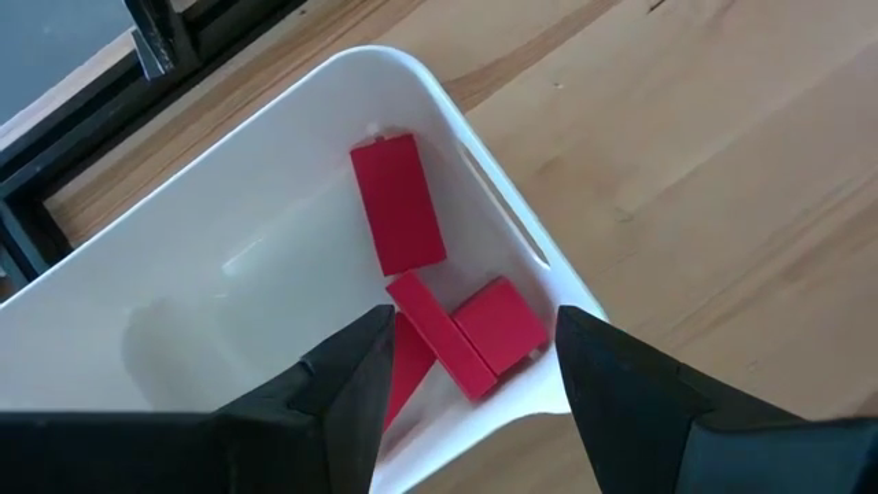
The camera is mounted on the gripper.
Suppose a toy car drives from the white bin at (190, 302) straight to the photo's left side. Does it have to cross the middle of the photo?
no
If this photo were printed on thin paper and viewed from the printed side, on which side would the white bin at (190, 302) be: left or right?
left
